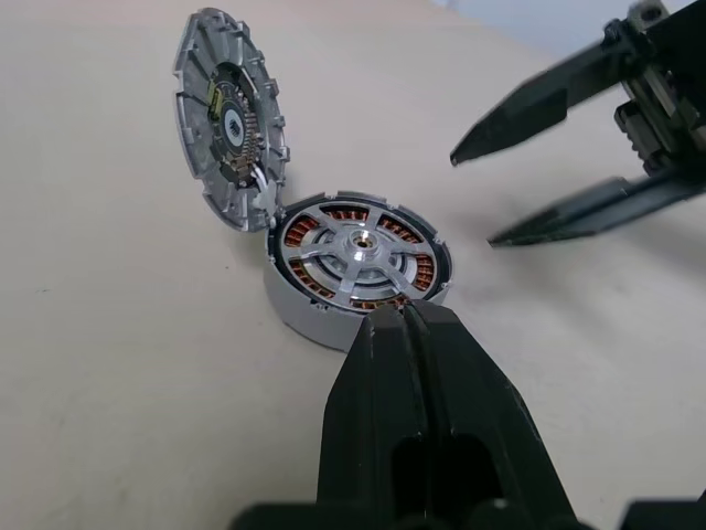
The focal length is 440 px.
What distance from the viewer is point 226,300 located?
18.1 centimetres

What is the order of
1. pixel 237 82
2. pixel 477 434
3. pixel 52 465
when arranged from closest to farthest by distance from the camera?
pixel 477 434, pixel 52 465, pixel 237 82

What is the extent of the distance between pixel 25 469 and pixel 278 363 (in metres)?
0.08

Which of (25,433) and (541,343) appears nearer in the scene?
(25,433)

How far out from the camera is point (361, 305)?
6.76 inches

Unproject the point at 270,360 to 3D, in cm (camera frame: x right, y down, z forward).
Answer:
(-3.1, 3.4, 16.6)

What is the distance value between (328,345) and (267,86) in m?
0.12

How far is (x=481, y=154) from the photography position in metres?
0.20

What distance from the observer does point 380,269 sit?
0.606 ft

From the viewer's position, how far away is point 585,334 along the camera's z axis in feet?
0.69

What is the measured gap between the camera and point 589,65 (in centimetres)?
17.6

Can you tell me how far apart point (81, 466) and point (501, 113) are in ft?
0.65

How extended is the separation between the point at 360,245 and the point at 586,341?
4.60 inches

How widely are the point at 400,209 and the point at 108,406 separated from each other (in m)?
0.15

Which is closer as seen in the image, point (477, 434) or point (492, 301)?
point (477, 434)

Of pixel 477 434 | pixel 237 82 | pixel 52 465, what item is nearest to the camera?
pixel 477 434

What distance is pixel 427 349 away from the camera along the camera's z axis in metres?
0.07

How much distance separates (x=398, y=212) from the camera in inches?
8.39

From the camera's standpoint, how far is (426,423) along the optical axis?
0.06 meters

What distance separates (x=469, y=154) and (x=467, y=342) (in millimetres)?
152

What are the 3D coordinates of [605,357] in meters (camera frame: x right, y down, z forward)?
(0.117, 0.040, 0.203)

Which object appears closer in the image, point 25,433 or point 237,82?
point 25,433

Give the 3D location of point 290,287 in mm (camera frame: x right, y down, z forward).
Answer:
(-24, 7, 169)
